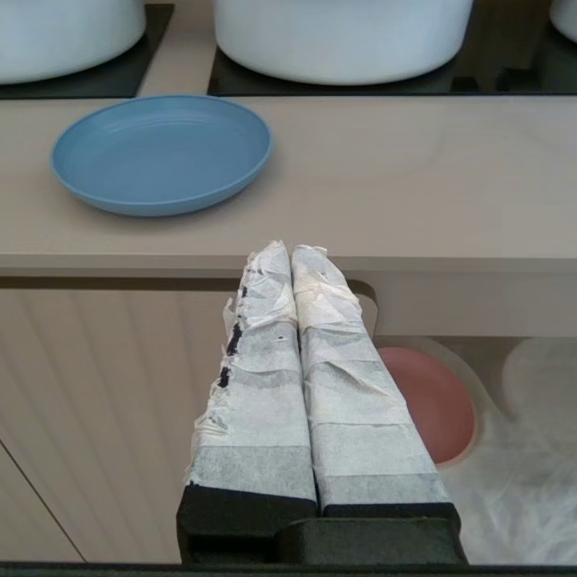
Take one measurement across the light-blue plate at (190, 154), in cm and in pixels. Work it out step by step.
Actual size ≈ 19.5 cm
Edges: (51, 165), (272, 148)
Size in pixels = sqrt((272 - 51)^2 + (165 - 148)^2) = 222 px
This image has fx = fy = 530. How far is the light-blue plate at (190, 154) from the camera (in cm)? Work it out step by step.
Depth = focal length * actual size / size in pixels = 530 * 19.5 / 222 = 46.6 cm
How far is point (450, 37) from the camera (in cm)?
59.9
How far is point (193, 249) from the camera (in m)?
0.410
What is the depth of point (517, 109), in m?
0.556
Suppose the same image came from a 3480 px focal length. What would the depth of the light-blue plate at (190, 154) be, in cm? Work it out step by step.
Depth = focal length * actual size / size in pixels = 3480 * 19.5 / 222 = 305.7 cm
